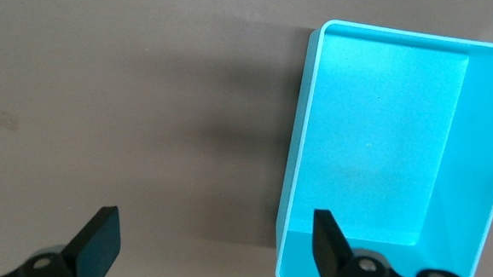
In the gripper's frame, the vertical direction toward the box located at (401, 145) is down.
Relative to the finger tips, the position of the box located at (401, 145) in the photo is higher.
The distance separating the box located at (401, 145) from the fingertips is 0.392 m.
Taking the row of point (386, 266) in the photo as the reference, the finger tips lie above it.
